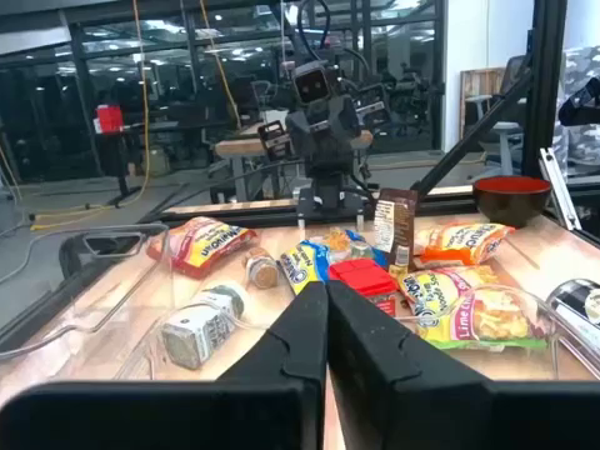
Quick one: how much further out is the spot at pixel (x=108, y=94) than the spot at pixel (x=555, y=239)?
393.4 centimetres
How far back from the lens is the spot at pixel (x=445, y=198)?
77.3 centimetres
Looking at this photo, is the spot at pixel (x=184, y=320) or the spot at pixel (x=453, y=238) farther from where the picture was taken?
the spot at pixel (x=453, y=238)
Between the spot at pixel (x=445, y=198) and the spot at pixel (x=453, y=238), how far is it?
27.2 centimetres
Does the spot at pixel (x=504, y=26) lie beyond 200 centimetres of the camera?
yes
